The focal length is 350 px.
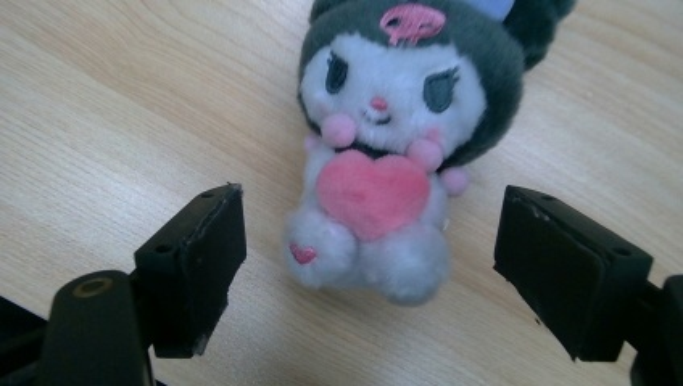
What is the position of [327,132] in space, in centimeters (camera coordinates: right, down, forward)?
(-0.4, -1.8, 10.3)

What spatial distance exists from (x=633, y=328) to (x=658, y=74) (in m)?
0.144

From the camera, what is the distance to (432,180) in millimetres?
103

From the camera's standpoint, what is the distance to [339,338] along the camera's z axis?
14.4cm

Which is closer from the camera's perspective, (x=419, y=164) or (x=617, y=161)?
(x=419, y=164)

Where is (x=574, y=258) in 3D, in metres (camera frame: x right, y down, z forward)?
(0.048, 0.013, 0.071)

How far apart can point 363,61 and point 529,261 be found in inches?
2.77

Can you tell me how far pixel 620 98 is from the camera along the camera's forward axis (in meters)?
0.153

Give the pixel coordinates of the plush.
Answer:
(387, 151)

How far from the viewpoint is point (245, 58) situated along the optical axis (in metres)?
0.145

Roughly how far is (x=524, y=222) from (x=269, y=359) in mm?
111

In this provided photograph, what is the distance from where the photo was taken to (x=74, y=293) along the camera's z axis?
61 millimetres

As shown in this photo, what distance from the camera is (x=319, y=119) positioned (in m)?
0.111

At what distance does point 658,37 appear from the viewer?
15.4 cm

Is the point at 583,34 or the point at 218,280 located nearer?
the point at 218,280

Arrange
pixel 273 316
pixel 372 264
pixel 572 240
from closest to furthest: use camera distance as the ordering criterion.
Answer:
pixel 572 240 < pixel 372 264 < pixel 273 316

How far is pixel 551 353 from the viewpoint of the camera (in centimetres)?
14.8

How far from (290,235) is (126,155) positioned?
88 mm
